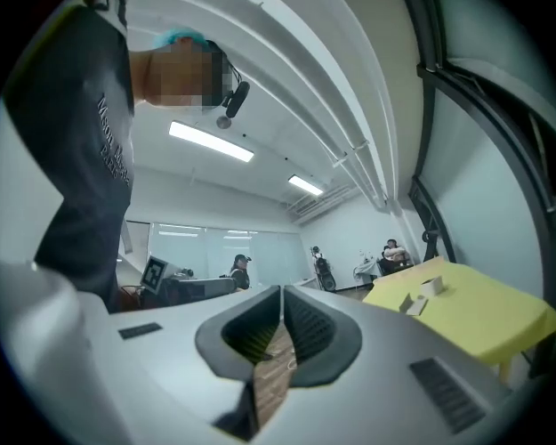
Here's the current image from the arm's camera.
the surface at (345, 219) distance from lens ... 3.83 m
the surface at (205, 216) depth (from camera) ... 2.85 m
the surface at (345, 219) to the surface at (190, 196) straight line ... 4.26 m
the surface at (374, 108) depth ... 0.70 m
